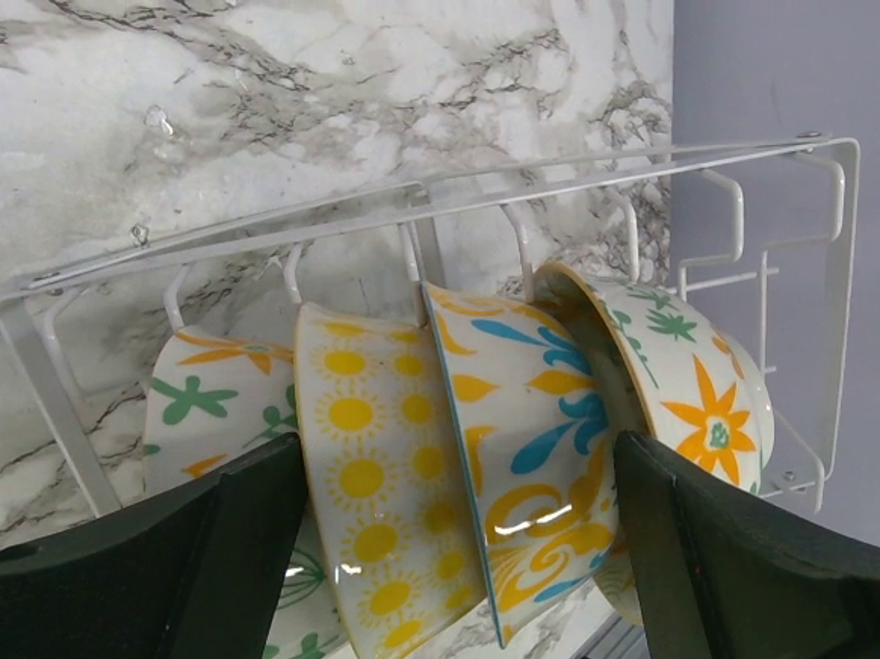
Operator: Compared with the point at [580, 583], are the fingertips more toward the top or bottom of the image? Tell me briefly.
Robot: The fingertips are nearer the top of the image than the point at [580, 583].
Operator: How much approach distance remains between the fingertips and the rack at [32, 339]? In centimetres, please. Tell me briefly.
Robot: Something like 6.2 cm.
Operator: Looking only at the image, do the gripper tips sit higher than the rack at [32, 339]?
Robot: No.
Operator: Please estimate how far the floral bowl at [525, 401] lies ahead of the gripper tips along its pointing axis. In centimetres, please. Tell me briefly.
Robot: Around 0.9 cm to go.
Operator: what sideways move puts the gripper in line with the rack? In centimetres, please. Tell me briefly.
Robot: For the rack: 15.5 cm left.
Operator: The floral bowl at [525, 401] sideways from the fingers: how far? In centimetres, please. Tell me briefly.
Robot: Close to 1.6 cm right.
